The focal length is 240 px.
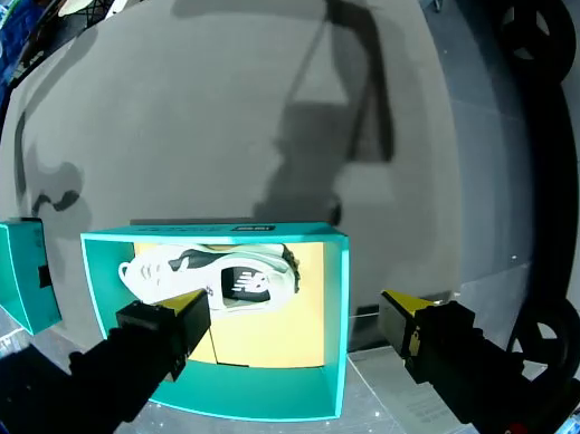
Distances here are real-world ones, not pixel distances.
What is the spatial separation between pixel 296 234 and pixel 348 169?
0.599ft

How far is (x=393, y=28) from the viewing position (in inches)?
13.99

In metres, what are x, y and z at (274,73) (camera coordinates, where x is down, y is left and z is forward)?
(-0.256, 0.032, 0.367)

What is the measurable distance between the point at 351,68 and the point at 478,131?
135.5 centimetres

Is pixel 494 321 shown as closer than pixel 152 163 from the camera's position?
No

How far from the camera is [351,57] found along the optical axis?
36.3 cm

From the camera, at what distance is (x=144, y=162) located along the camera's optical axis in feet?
1.240

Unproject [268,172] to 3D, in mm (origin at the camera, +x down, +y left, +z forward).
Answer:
(-72, 35, 379)

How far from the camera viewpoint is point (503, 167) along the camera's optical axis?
1105 mm

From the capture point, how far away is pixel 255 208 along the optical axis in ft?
1.255

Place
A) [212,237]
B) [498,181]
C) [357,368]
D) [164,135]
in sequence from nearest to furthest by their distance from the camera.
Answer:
[212,237]
[357,368]
[164,135]
[498,181]

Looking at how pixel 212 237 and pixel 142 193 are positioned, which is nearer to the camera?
pixel 212 237

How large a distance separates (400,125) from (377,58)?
14.8 centimetres

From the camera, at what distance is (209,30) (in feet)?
1.175

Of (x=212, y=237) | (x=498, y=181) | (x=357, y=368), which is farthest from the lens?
(x=498, y=181)

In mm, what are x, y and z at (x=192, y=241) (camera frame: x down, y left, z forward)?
(27, 107, 245)

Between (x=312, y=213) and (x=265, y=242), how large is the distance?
0.511 ft

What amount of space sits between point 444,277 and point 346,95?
401 millimetres

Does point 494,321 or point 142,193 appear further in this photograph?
point 494,321

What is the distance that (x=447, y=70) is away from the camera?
3.498 feet

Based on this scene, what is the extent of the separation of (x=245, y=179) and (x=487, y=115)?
5.627ft

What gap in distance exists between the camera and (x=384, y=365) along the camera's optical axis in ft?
1.050

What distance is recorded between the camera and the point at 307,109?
37.2 centimetres
